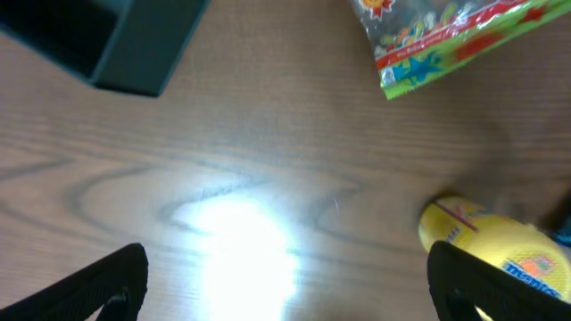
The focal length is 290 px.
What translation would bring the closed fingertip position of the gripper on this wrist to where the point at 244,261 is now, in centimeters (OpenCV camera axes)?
(-3.7, 6.3, 17.9)

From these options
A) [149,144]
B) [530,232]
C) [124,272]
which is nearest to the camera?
[124,272]

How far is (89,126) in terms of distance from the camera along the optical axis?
0.273 metres

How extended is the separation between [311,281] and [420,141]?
0.522 feet

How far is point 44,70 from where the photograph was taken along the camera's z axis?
270mm

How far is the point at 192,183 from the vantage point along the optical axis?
269 millimetres

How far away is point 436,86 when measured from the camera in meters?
0.237

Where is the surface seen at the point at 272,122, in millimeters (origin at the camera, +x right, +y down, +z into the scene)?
(-9, -32, 255)

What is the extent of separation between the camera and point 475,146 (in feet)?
0.785

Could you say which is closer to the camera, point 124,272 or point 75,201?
point 124,272

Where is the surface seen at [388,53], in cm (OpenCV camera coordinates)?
(8.0, -7.9, 21.8)

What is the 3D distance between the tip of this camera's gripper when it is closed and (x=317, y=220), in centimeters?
17.1

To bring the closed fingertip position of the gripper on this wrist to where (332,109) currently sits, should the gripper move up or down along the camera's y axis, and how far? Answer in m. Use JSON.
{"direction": "up", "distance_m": 0.077}

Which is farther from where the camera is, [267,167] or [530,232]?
[267,167]

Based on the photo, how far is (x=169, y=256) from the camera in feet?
0.923

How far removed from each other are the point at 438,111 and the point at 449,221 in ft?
0.301

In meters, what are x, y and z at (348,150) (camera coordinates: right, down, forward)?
(0.057, -0.008, 0.251)

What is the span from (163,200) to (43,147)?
13.1 centimetres

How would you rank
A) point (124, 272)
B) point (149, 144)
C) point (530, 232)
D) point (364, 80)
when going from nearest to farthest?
point (124, 272) → point (530, 232) → point (364, 80) → point (149, 144)

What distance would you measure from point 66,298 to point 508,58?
30.3cm

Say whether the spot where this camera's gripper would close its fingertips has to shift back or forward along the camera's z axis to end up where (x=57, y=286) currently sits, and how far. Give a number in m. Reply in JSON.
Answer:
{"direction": "back", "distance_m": 0.027}

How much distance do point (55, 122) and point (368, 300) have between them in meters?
0.341

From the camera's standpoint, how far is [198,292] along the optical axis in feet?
0.928

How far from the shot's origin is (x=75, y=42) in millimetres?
263

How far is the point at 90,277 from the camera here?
0.236ft

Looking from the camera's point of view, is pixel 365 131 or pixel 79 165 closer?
pixel 365 131

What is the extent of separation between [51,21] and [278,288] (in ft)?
1.066
